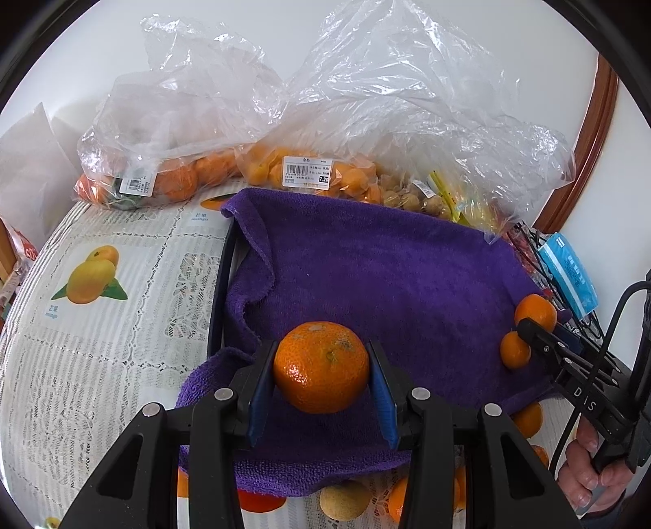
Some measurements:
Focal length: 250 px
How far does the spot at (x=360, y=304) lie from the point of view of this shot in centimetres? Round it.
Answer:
19
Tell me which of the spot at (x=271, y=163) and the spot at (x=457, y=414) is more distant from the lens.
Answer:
spot at (x=271, y=163)
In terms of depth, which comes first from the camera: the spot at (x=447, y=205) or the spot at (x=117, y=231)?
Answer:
spot at (x=117, y=231)
